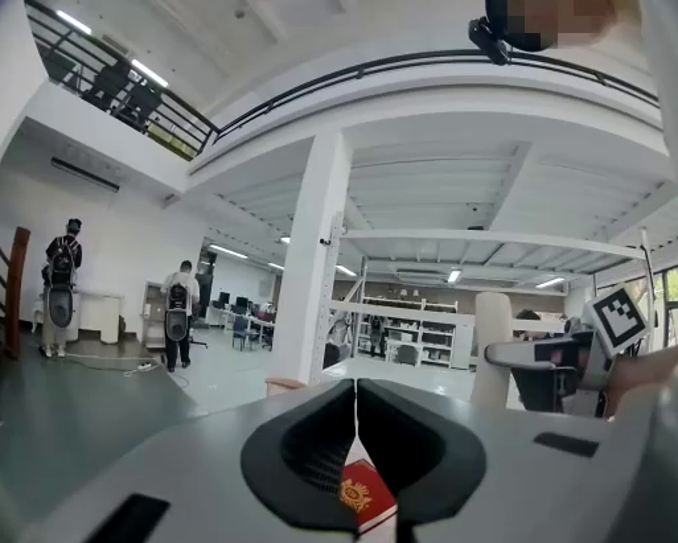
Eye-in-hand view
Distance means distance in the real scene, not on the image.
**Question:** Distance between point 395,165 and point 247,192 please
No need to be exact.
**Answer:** about 2.2 m

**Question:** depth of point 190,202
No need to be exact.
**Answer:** about 3.1 m

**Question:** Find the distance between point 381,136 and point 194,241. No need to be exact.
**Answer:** about 4.2 m

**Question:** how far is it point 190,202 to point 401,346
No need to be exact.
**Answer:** about 5.0 m

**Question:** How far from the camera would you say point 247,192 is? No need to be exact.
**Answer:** about 2.9 m

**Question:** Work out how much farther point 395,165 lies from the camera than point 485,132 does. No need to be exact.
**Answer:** about 0.9 m

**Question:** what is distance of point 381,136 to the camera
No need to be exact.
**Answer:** about 1.3 m

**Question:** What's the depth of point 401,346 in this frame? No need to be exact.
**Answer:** about 4.0 m

